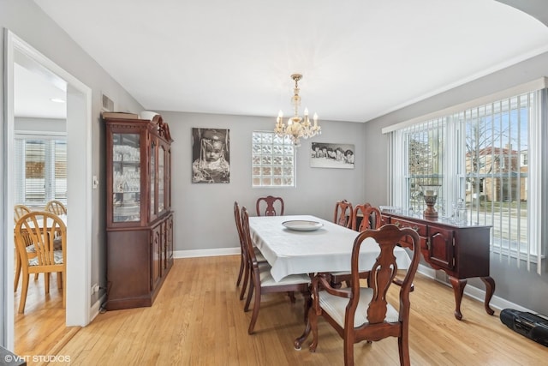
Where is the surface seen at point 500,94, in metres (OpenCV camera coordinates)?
(2.16, -0.84, 2.51)

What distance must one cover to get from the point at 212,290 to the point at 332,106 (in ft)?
10.1

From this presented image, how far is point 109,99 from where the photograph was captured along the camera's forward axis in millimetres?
2840

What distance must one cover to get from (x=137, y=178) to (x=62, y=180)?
3427 mm

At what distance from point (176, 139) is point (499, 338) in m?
4.56

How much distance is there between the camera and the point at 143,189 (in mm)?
2768

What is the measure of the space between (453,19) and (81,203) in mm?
3232

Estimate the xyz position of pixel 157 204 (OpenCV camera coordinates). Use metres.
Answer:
(-1.43, 0.26, 3.25)

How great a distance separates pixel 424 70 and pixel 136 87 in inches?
130

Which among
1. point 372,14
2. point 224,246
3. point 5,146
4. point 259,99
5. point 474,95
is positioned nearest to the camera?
point 5,146

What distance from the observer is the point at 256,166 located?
4691 millimetres

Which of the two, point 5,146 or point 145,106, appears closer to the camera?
point 5,146

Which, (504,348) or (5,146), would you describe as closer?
(5,146)

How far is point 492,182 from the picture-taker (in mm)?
2656

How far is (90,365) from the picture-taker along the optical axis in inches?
72.6

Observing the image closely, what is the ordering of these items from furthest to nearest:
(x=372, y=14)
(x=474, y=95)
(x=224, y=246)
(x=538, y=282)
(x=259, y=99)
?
(x=224, y=246) → (x=259, y=99) → (x=474, y=95) → (x=538, y=282) → (x=372, y=14)

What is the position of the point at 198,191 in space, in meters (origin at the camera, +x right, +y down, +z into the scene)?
(-1.28, 0.14, 4.45)

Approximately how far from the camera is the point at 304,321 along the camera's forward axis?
2424 millimetres

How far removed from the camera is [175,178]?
4363 mm

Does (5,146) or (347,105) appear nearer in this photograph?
(5,146)

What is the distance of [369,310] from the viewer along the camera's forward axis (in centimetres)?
157

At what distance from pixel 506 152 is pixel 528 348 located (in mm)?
1668

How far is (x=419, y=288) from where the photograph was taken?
320 cm
